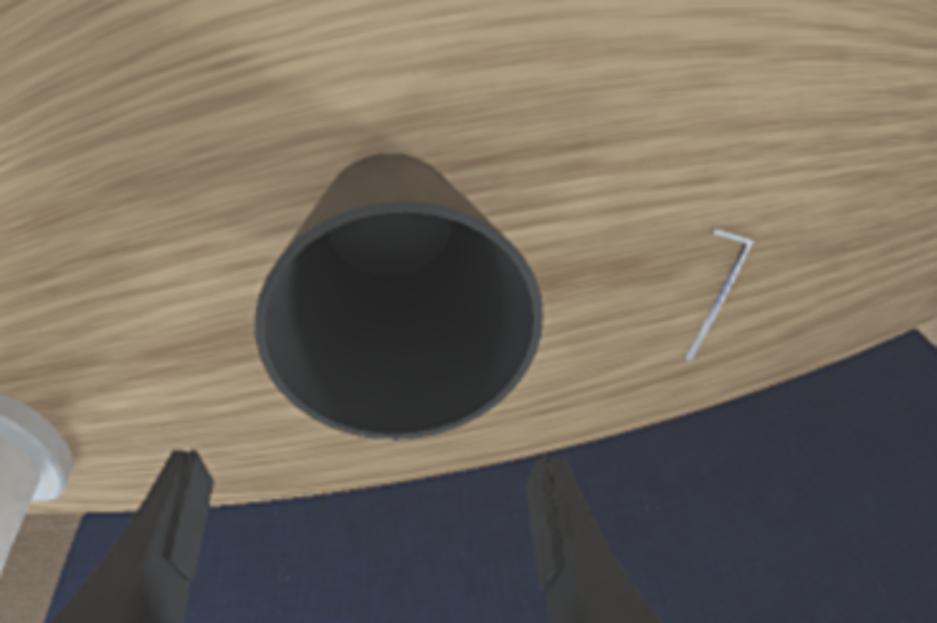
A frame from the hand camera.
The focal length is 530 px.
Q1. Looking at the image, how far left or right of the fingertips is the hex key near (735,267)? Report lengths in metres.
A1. Right by 0.191 m.

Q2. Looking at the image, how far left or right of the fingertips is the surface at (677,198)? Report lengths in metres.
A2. Right by 0.142 m.

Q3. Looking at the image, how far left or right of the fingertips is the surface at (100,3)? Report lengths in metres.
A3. Left by 0.116 m.

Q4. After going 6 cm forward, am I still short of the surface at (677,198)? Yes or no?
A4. Yes.

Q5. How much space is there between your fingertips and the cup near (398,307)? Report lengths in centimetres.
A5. 11.0 cm.

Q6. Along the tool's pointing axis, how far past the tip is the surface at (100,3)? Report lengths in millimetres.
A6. 142 mm.

